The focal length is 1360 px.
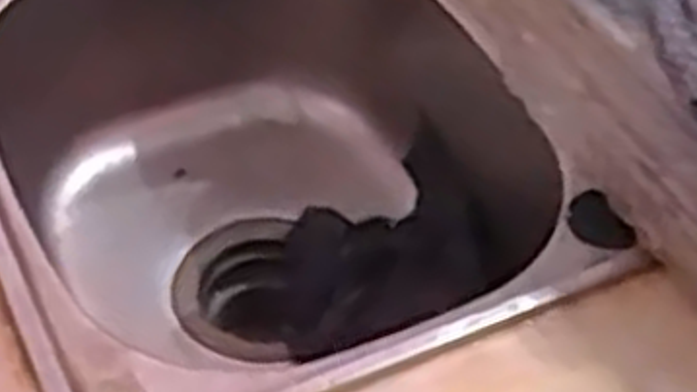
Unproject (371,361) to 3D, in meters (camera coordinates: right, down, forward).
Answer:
(0.010, 0.071, 0.591)

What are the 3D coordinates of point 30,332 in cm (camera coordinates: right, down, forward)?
(-13.8, 5.9, 59.8)

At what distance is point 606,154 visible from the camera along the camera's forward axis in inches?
24.35

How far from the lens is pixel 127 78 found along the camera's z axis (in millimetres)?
871

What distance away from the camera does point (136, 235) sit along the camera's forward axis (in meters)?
0.83

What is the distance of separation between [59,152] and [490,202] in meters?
0.27

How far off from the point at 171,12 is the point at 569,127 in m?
0.32

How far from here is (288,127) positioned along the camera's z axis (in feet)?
2.96

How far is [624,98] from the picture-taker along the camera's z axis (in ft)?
1.93

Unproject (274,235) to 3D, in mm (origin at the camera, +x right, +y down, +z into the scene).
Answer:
(-46, 24, 851)

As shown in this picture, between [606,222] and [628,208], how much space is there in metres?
0.03

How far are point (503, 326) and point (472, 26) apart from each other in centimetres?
21.9

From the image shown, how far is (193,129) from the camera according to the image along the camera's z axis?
889 mm

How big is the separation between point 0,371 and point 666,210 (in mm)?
292

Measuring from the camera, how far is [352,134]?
88.9cm

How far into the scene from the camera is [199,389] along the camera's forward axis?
0.59 metres

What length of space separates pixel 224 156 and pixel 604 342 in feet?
1.16

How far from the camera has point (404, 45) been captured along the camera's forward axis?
2.852 ft
